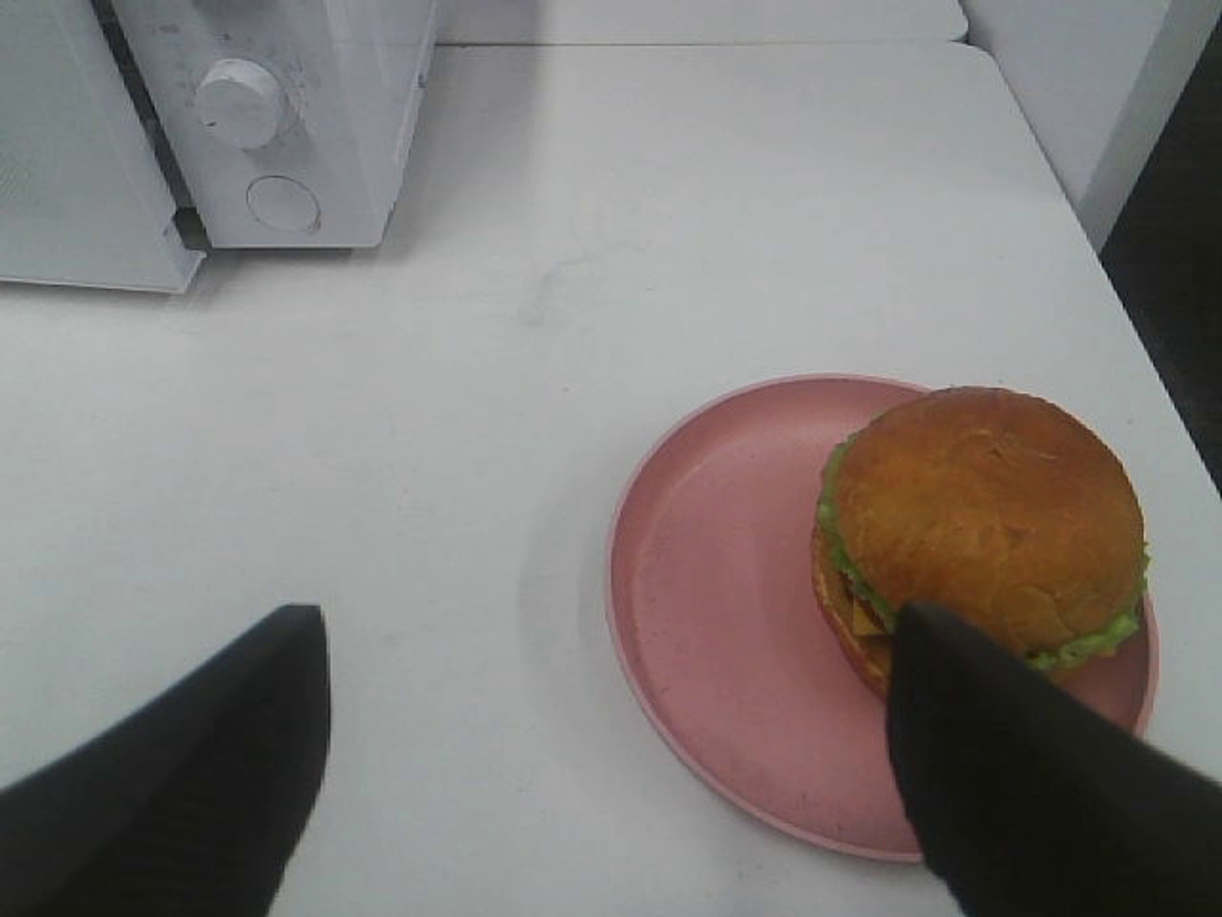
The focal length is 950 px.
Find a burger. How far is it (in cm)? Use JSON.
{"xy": [986, 516], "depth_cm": 29.8}
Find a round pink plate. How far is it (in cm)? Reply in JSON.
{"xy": [716, 575], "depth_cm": 39.0}
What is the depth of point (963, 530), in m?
0.30
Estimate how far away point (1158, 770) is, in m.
0.08
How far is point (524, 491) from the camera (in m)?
0.43
